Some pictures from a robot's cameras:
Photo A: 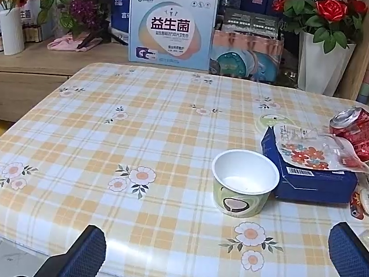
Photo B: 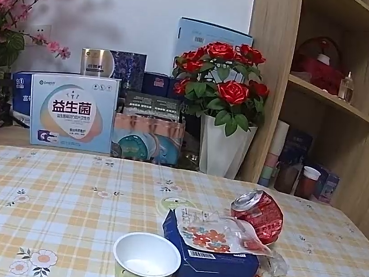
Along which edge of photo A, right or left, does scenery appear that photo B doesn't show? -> Left
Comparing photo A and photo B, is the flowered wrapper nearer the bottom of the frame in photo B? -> Yes
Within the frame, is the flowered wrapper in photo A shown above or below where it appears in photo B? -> Above
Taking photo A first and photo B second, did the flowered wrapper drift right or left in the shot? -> Left
